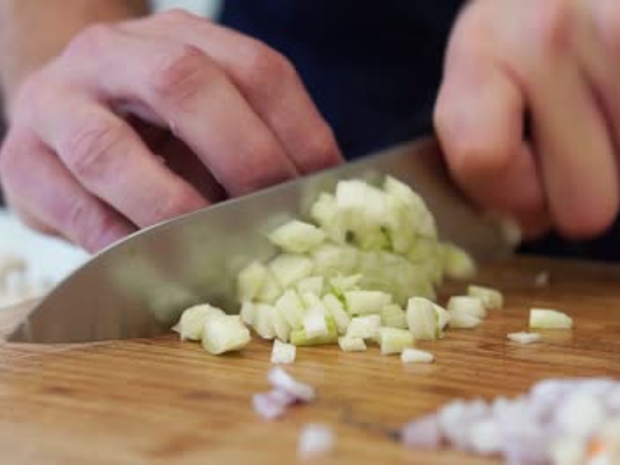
Measure the point at [117, 178] to the chef's knife at [231, 243], straight line. Give it in mm. Answer: 52 mm
Measure the point at [490, 175] to the point at [513, 41], straight line. Give it in mm. Answer: 57 mm
i need the depth for the point at [404, 115]
Give it in mm. Answer: 897 mm
